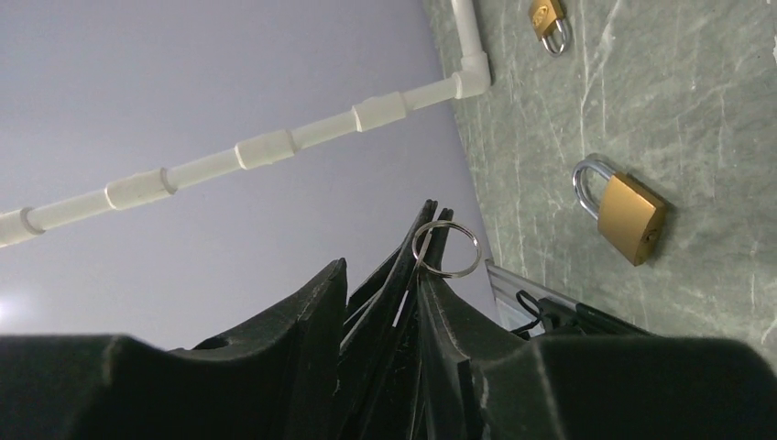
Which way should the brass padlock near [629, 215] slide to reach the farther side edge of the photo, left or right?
left

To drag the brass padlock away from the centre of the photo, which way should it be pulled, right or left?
right

